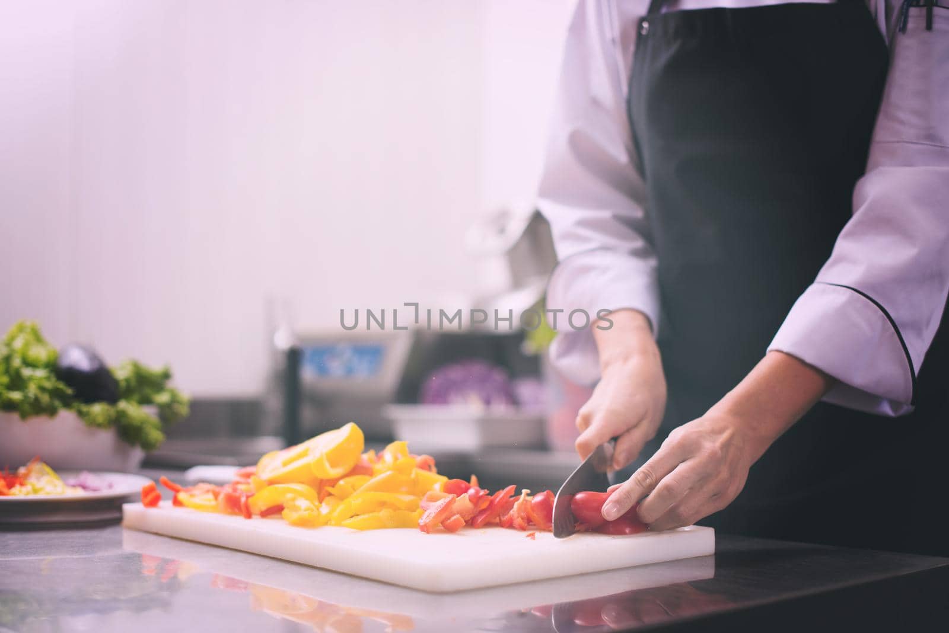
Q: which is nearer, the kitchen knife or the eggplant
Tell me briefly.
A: Going with the kitchen knife.
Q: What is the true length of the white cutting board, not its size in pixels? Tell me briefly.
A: Roughly 429 mm at its longest.
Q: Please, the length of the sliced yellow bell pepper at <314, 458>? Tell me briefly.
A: It's about 91 mm long.
